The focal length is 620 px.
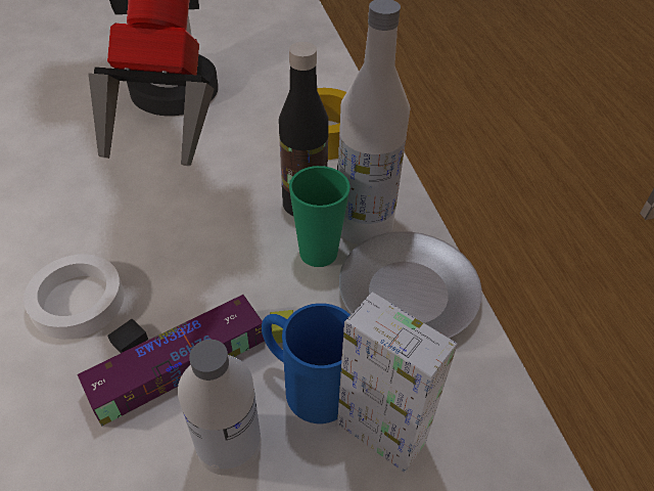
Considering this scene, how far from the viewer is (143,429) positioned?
0.62 m

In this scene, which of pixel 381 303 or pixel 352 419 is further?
pixel 352 419

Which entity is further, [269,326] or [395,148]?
[395,148]

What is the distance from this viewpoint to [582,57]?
103.18 inches

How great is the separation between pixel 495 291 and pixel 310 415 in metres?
1.26

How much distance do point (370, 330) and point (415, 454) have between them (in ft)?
0.59

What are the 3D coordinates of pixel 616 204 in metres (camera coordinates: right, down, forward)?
(0.951, -0.136, 2.026)

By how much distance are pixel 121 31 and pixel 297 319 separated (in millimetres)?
301

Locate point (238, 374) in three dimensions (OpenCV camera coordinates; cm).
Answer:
(-7.4, 10.8, 51.3)

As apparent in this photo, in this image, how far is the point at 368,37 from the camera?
61.0cm

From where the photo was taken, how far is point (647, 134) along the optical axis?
2276mm

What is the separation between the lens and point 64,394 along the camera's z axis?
643mm

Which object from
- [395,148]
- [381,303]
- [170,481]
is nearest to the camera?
[381,303]

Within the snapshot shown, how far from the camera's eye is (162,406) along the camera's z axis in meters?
0.64

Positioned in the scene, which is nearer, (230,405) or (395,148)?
(230,405)

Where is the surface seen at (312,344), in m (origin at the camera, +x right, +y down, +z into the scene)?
(-0.015, 0.102, 0.639)

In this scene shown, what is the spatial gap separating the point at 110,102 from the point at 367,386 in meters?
0.34

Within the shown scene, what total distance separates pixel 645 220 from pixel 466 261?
149.8cm

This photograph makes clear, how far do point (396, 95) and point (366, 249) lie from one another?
201mm

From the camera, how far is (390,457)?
592 mm

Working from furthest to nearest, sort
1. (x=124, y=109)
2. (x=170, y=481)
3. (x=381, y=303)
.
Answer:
(x=124, y=109) > (x=170, y=481) > (x=381, y=303)

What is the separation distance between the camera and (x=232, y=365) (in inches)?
20.12

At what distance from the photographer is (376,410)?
551 millimetres
